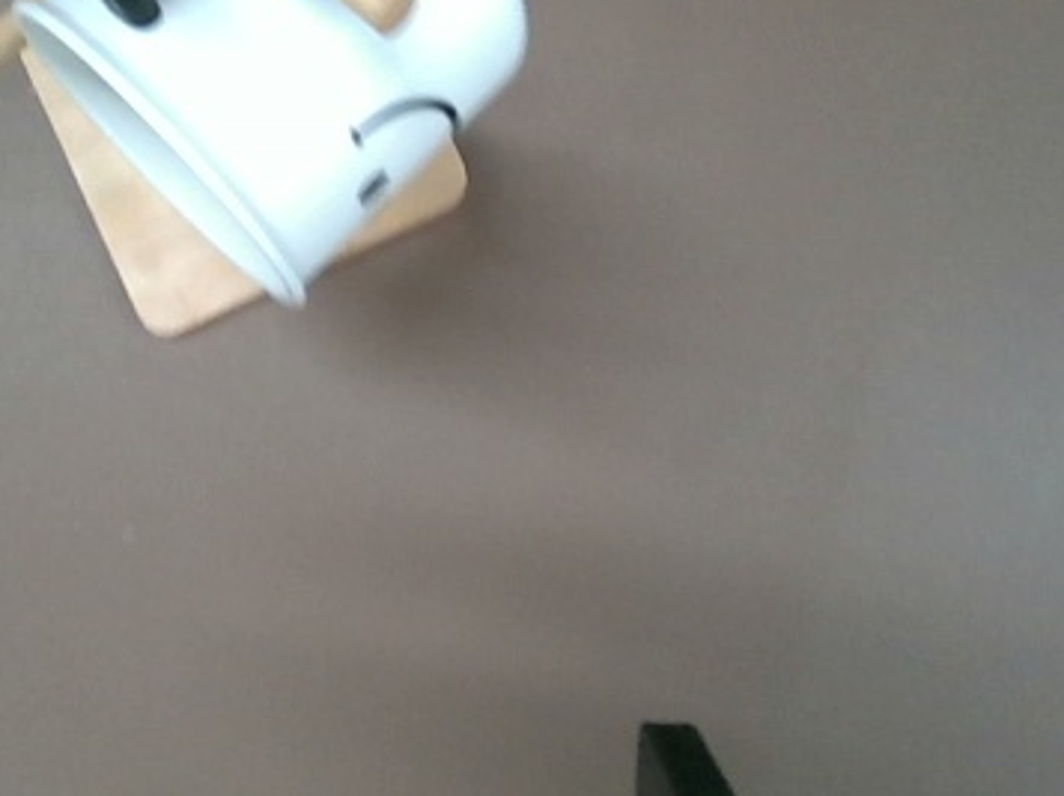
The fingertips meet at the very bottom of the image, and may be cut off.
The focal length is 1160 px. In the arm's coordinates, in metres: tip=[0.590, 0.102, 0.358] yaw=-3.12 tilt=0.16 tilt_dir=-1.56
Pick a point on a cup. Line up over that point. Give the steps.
Cup: pixel (278, 120)
Spot straight below the gripper: (349, 542)
Gap right in the image ≈ -0.007 m
Gap up in the image ≈ 0.116 m
Image right, in the arm's axes = (cos(yaw), sin(yaw)) = (cos(-3.12), sin(-3.12)) = (-1.000, -0.022)
Image up, in the arm's axes = (-sin(yaw), cos(yaw)) = (0.022, -1.000)
Move = gap right × image right + gap up × image up = -0.007 × (-1.000, -0.022) + 0.116 × (0.022, -1.000) = (0.010, -0.116) m
Goal = tip + move = (0.590, 0.102) + (0.010, -0.116) = (0.600, -0.014) m
Distance to move = √(0.010² + (-0.116)²) = 0.116 m
Lined up before the move (within 0.02 m)? 0.116 ≥ 0.02, so no
